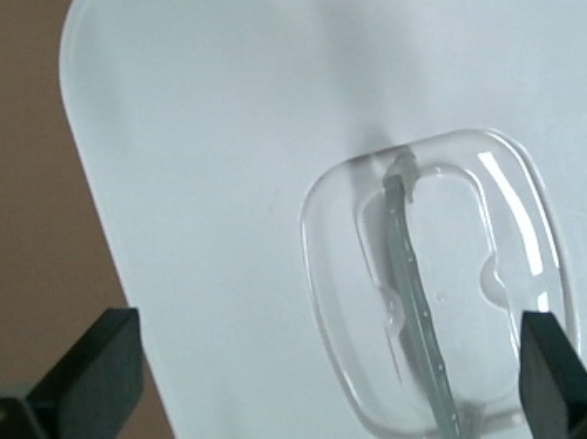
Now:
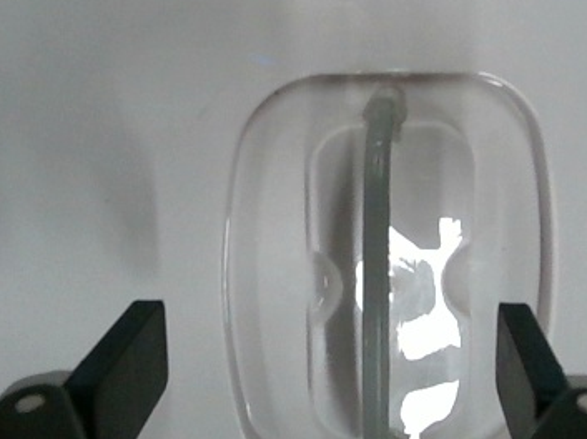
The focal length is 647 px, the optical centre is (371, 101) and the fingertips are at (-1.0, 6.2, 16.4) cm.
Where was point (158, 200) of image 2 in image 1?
[257, 273]
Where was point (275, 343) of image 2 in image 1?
[366, 355]
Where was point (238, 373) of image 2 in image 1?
[345, 380]
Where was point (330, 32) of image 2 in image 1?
[348, 128]
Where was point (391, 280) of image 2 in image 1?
[432, 298]
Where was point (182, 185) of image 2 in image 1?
[270, 259]
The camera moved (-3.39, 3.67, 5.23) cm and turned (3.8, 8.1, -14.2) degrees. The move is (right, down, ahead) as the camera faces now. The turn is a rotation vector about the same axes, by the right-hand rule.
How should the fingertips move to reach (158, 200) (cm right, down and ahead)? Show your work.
Same point in image 1: (257, 273)
Lens distortion: small
With the camera's turn undone = (257, 273) rotated by (-3.8, -8.1, 14.2) degrees = (110, 280)
Disparity in y = 280 − 200 = 80 px
Pixels from centre = 280 − 101 = 179 px
Depth = (focal length × move down − pixels from centre × move ahead) / disparity = (647 × 3.67 − 179 × 5.23) / 80 = (2374.49 − 936.17) / 80 = 1438.32 / 80 = 18.0 cm
Right of the camera = (x − centre x) × depth / focal length = (158 − 371) × 18.0 / 647 = -5.9 cm
Down from the camera = (y − centre y) × depth / focal length = (200 − 101) × 18.0 / 647 = 2.8 cm
Offset = (right, down, depth) − fingertips = (-5.9, 2.8, 18.0) − (-1.0, 6.2, 16.4) = (-4.9, -3.4, 1.6) cm
Is that point where the fingertips would close? no
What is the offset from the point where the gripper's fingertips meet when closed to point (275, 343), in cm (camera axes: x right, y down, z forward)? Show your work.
Same point in image 1: (366, 355)
Lens distortion: small
With the camera's turn undone = (366, 355) rotated by (-3.8, -8.1, 14.2) degrees = (202, 390)
Disparity in x = 202 − 275 = -73 px
Pixels from centre = 202 − 371 = -169 px
Depth = (focal length × move right − pixels from centre × move ahead) / disparity = (647 × (-3.39) − (-169) × 5.23) / (-73) = (-2193.33 − (-883.87)) / (-73) = -1309.46 / (-73) = 17.9 cm
Right of the camera = (x − centre x) × depth / focal length = (275 − 371) × 17.9 / 647 = -2.7 cm
Down from the camera = (y − centre y) × depth / focal length = (343 − 101) × 17.9 / 647 = 6.7 cm
Offset = (right, down, depth) − fingertips = (-2.7, 6.7, 17.9) − (-1.0, 6.2, 16.4) = (-1.7, 0.5, 1.5) cm
Is that point where the fingertips would close? maybe
